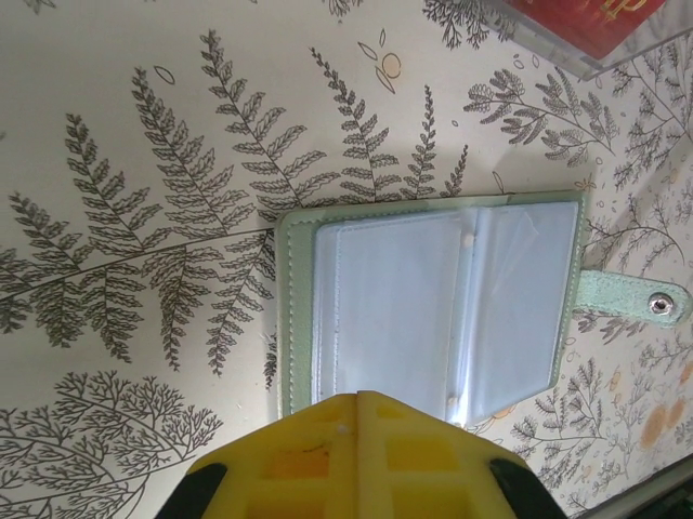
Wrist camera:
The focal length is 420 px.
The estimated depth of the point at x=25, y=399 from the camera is 10.1 centimetres.
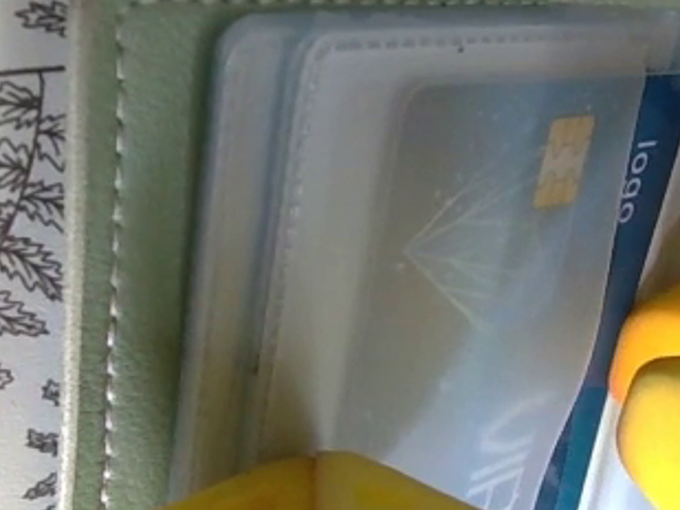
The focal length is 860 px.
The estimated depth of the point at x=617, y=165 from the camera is 11.4 centimetres.
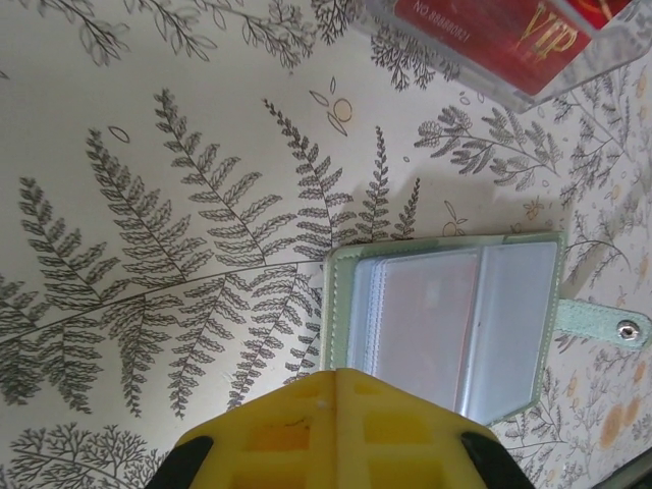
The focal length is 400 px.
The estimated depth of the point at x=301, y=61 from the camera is 12.0 centimetres.
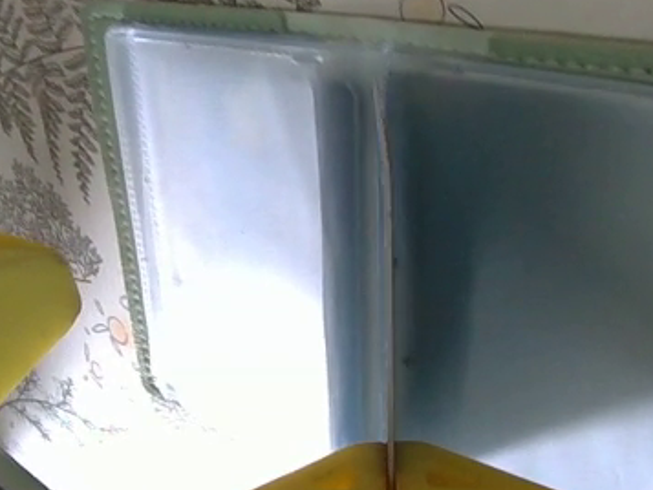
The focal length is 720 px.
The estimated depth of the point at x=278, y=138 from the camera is 14.7 centimetres.
